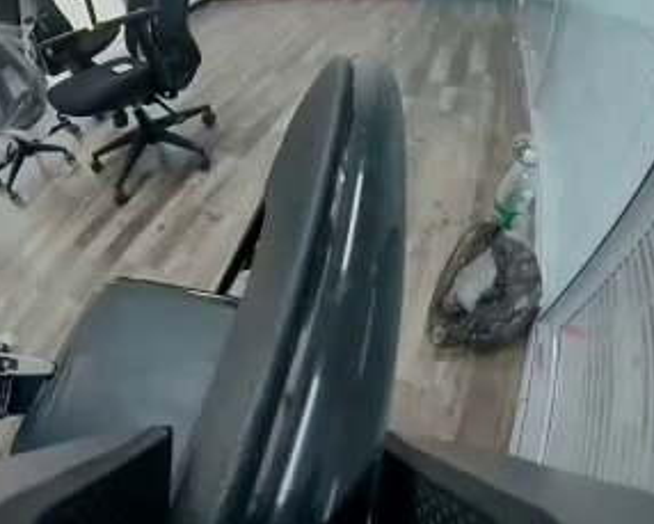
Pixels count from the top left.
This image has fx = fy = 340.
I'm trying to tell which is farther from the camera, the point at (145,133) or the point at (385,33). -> the point at (385,33)
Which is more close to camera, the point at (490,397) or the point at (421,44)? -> the point at (490,397)
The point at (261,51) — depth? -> 229 cm
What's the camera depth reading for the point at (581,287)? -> 72 cm
